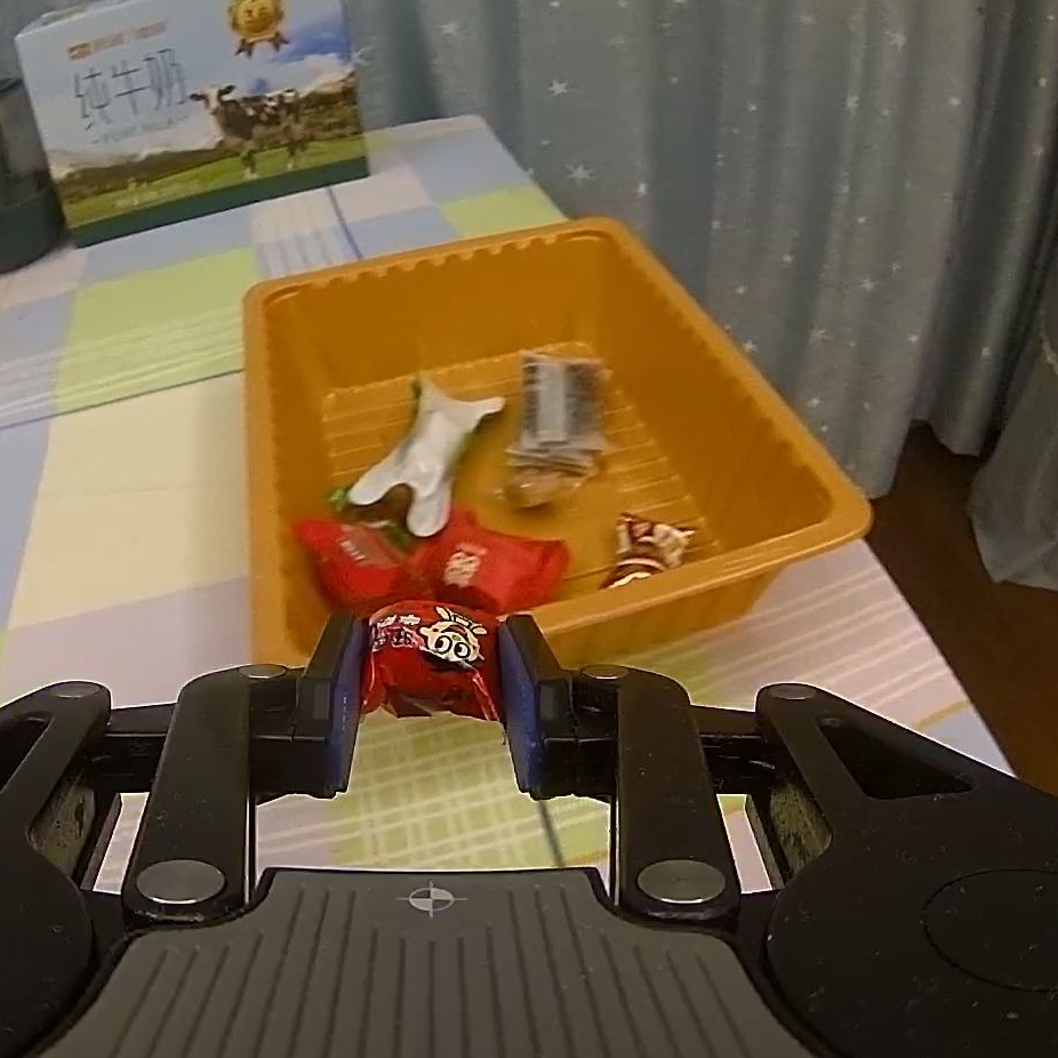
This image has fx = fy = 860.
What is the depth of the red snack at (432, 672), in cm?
14.5
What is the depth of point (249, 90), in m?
0.68
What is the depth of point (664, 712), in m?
0.09
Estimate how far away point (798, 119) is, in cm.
105.6
